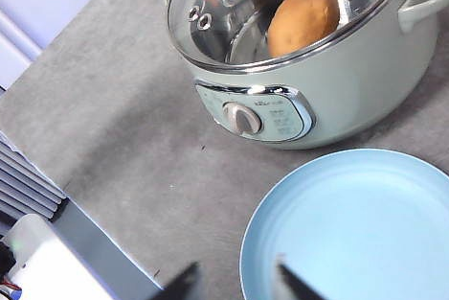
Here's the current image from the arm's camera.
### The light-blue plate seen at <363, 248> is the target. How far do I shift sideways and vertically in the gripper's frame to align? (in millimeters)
right 110 millimetres, down 112 millimetres

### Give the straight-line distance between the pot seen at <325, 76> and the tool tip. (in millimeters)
254 millimetres

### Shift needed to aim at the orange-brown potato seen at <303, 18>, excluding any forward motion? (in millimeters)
right 63 millimetres, up 75 millimetres

